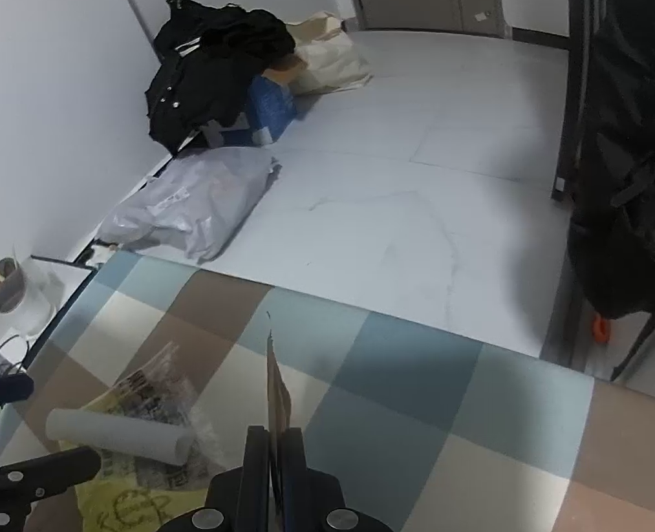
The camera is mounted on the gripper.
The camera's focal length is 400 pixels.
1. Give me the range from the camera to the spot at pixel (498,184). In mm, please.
about 912 millimetres
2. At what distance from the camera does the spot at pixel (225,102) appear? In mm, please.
about 961 millimetres
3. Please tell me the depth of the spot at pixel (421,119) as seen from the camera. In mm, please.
about 1188 millimetres
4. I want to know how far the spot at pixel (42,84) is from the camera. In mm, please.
about 749 millimetres
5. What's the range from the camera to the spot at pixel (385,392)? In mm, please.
about 180 millimetres
